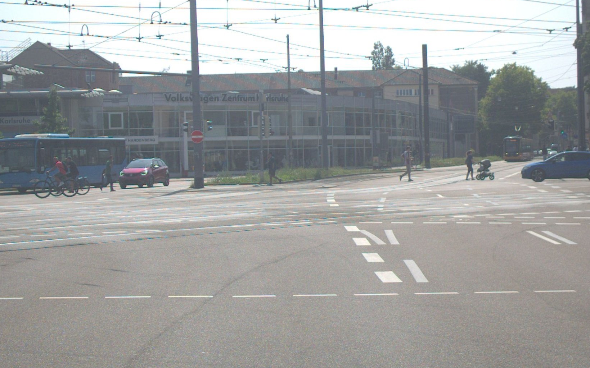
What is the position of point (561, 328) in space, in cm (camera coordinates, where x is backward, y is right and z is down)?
(-1143, 246, 133)

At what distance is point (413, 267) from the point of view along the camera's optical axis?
17392 millimetres

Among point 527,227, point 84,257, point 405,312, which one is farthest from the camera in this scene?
point 527,227

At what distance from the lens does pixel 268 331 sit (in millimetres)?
11032

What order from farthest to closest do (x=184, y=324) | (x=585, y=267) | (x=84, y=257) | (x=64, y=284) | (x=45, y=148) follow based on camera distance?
1. (x=45, y=148)
2. (x=84, y=257)
3. (x=585, y=267)
4. (x=64, y=284)
5. (x=184, y=324)

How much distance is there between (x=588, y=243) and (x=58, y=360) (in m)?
14.0

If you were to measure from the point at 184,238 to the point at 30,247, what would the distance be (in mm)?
3042

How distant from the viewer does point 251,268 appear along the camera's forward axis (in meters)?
17.5

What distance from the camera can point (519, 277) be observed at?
53.1 ft

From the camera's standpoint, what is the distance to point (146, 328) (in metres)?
11.2

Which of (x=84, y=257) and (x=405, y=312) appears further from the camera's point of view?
(x=84, y=257)

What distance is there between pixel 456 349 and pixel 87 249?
11.3m

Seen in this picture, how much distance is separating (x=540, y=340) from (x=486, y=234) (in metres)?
13.1

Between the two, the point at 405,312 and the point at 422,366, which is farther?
the point at 405,312

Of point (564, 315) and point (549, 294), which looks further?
point (549, 294)

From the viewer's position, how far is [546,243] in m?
21.7

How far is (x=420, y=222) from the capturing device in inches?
1043

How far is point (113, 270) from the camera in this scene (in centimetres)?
1722

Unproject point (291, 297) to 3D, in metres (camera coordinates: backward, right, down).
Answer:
(-13.88, -0.05, 1.27)

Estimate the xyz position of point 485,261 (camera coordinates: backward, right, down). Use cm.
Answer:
(-1841, 283, 115)

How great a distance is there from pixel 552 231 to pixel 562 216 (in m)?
4.20

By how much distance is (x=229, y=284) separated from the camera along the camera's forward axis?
15.4 metres

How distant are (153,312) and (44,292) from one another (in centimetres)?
225
